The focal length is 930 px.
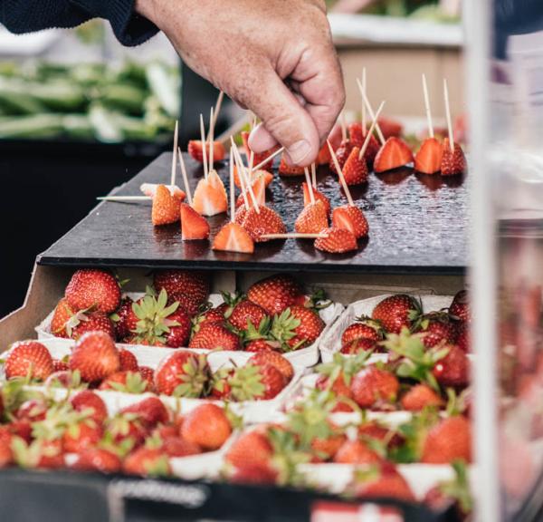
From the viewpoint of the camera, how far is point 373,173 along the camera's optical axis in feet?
9.59

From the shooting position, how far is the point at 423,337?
197 cm

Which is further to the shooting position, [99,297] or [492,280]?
[99,297]

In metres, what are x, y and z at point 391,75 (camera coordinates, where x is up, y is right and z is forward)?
(1.10, 0.71, 5.50)

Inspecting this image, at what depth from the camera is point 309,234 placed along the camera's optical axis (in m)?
2.21

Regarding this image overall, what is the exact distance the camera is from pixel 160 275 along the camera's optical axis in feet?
7.82

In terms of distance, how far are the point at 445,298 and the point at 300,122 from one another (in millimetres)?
566

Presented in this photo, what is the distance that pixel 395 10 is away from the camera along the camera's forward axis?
6441mm

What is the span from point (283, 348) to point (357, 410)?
19.6 inches

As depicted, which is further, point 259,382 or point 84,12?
point 84,12

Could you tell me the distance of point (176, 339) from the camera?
2158 mm

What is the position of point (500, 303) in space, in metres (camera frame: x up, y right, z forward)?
(-0.05, 0.29, 1.18)

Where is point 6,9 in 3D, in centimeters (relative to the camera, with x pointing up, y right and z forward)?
(70, -74, 260)

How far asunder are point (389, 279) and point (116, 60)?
496 cm

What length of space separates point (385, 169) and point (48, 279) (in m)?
1.14

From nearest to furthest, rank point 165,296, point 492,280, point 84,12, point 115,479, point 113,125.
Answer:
1. point 492,280
2. point 115,479
3. point 165,296
4. point 84,12
5. point 113,125

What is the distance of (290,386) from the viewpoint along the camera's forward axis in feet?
6.13

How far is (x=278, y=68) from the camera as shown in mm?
2256

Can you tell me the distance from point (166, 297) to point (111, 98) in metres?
3.48

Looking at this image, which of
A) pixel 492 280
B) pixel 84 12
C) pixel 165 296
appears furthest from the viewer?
pixel 84 12

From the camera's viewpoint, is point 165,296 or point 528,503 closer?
point 528,503

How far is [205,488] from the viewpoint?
49.4 inches

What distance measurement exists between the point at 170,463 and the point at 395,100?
4.24 metres
